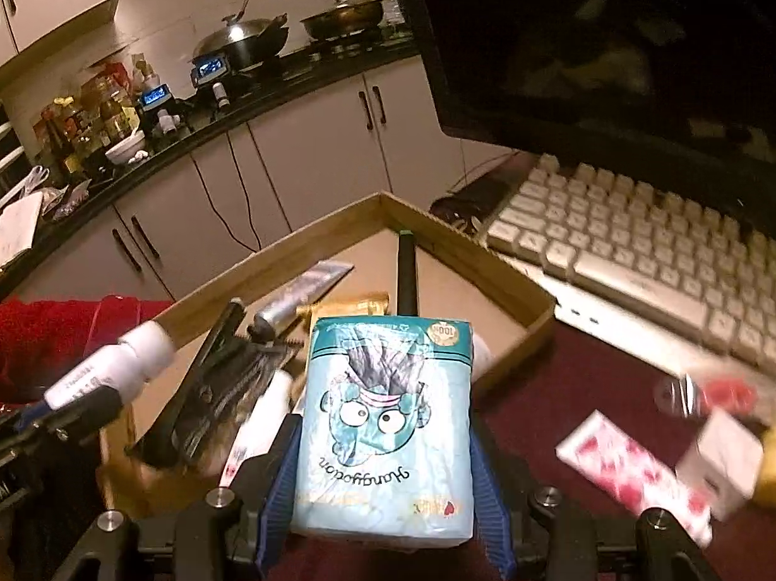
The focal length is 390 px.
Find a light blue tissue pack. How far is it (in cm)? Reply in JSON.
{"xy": [389, 399], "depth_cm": 11.4}
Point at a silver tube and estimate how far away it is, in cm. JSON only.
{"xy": [300, 291], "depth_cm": 29.4}
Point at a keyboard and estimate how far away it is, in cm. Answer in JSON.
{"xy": [673, 272], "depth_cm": 21.7}
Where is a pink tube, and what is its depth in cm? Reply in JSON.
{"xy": [629, 474], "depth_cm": 16.1}
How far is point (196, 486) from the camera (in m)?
0.214
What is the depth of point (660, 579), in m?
0.049
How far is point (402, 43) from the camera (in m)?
1.049
